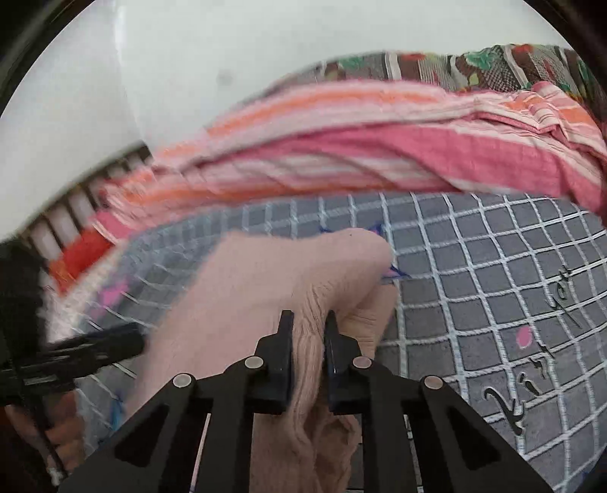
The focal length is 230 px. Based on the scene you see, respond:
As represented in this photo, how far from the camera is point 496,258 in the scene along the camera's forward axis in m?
0.190

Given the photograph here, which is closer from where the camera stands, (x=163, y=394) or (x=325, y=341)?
(x=163, y=394)

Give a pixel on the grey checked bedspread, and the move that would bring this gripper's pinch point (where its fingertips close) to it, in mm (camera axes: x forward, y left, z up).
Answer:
(474, 266), offset (69, -172, 29)

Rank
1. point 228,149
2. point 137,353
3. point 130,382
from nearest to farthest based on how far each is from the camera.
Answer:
1. point 137,353
2. point 130,382
3. point 228,149

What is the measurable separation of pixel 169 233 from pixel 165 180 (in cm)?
20.9

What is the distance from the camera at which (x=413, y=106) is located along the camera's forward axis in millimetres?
261

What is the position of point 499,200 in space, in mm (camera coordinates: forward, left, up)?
(220, -248, 75)

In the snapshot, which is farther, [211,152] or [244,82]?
[244,82]

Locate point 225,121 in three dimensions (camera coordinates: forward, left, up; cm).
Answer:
(42.8, 18.0, 30.0)

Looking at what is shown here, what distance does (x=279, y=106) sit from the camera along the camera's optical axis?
361 mm

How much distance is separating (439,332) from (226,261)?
0.739ft

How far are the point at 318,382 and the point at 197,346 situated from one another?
131 mm

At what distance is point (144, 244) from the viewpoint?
457 millimetres

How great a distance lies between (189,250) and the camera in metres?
0.393

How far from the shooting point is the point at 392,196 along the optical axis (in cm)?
29.2

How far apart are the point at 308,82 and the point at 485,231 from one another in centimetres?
41.9

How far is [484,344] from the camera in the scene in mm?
134

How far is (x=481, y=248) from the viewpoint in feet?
0.675
